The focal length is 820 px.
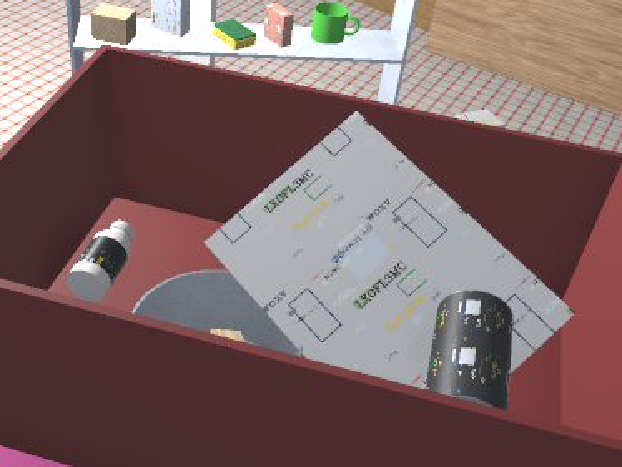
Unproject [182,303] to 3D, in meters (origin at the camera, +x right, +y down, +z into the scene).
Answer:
(-0.136, 0.074, 0.859)

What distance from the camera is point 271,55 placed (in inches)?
82.31

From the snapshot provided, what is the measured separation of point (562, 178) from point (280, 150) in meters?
0.319

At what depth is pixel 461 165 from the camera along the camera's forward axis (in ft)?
3.031

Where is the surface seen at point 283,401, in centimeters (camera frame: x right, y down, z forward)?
(-2.1, 12.9, 63.0)

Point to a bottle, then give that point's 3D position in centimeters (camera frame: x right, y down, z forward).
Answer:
(100, 263), at (-23.6, 3.3, 90.8)

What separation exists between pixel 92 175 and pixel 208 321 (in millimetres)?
243

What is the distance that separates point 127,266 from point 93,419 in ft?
0.971

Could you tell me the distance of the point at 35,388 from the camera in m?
0.698

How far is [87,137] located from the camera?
93.8 cm

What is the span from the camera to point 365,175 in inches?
32.73

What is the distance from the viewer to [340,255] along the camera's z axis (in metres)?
0.806

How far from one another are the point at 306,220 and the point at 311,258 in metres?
0.041

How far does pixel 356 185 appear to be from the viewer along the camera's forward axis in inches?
32.64

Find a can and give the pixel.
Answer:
(473, 348)

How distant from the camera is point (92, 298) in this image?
0.918 metres
